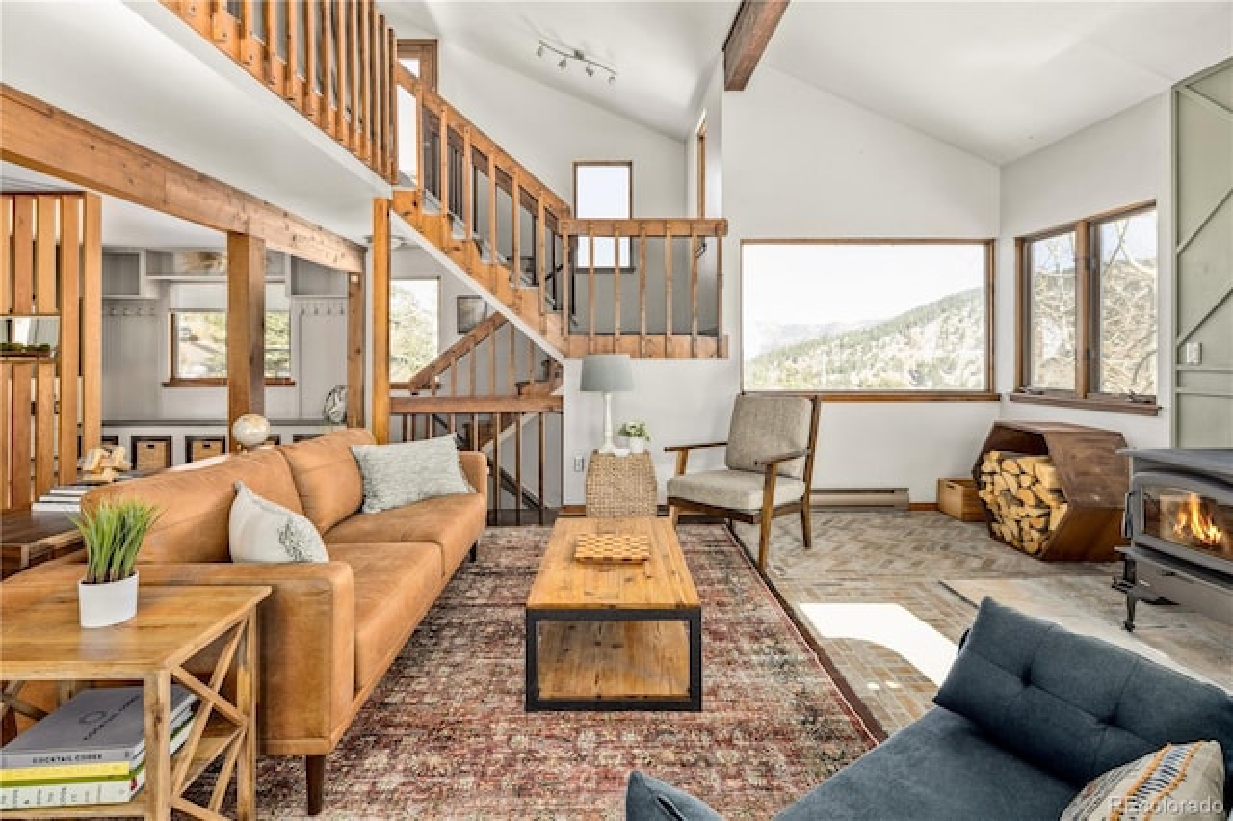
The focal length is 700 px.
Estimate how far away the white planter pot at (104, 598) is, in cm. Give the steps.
Opposite edges: (78, 601), (137, 601)
Actual size: about 14.4 cm
Size in the image = 137 - 78 = 59 px
Depth = focal length * actual size / size in the image = 700 * 14.4 / 59 = 170.8 cm
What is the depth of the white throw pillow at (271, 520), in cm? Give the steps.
Opposite edges: (228, 547), (326, 547)
Actual size: about 32.7 cm
Size in the image = 326 - 228 = 98 px
Depth = focal length * actual size / size in the image = 700 * 32.7 / 98 = 233.6 cm
